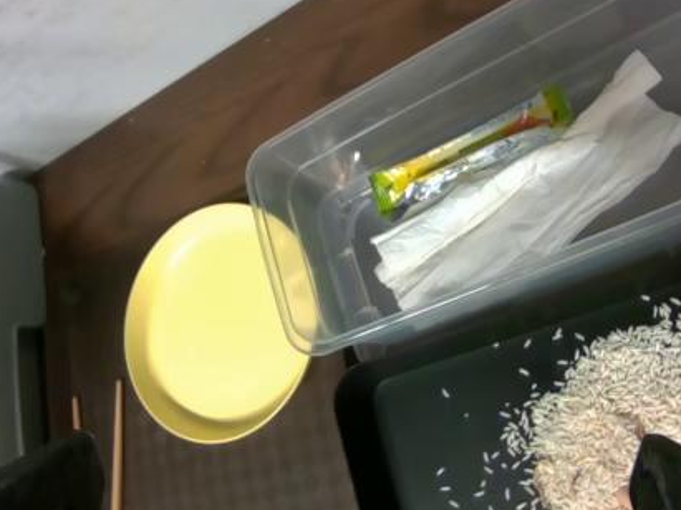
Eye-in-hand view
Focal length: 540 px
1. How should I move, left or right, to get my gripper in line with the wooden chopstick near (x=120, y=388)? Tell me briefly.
Left for the wooden chopstick near (x=120, y=388).
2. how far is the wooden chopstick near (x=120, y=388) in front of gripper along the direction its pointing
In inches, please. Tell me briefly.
Around 12 inches to go.
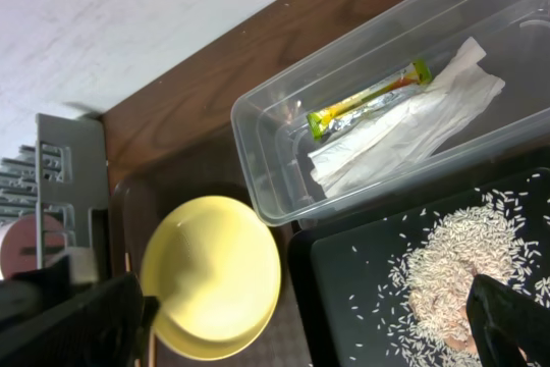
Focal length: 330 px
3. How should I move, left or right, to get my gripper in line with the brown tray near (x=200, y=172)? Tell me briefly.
Left for the brown tray near (x=200, y=172).
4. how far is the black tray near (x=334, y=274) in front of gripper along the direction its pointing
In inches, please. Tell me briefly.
Around 8 inches to go.
